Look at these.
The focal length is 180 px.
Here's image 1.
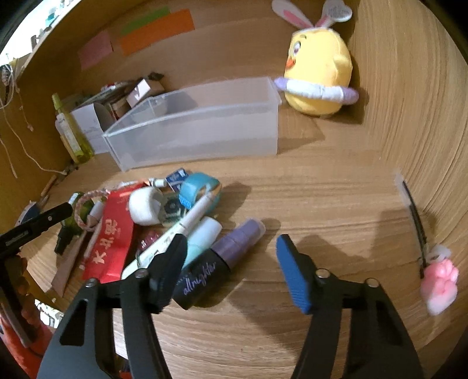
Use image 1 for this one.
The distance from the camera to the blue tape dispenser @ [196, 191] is 0.157 m.
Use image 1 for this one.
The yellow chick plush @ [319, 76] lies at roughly 0.209 m from the camera.
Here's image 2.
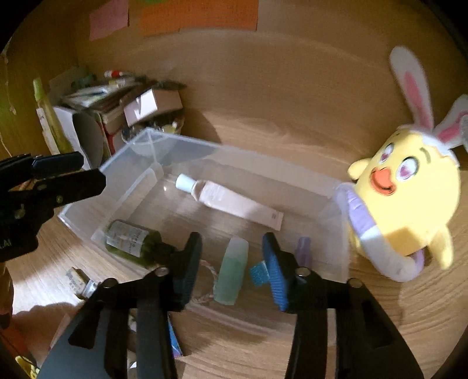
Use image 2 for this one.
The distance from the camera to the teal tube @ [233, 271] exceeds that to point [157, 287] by 0.100 m.
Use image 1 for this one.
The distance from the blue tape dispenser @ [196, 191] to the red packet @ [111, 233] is 0.109 m.
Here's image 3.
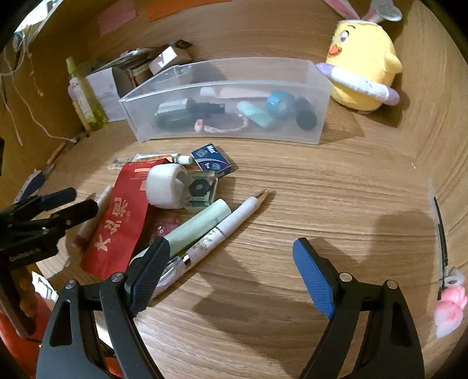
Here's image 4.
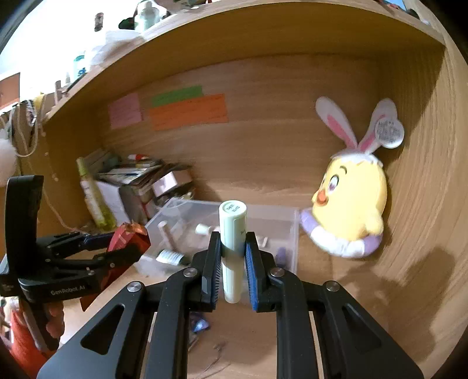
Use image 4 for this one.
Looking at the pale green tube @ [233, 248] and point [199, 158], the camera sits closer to the pale green tube @ [233, 248].
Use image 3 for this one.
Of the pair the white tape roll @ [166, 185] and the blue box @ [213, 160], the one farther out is the blue box.
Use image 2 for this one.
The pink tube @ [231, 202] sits 0.225 m from the camera.
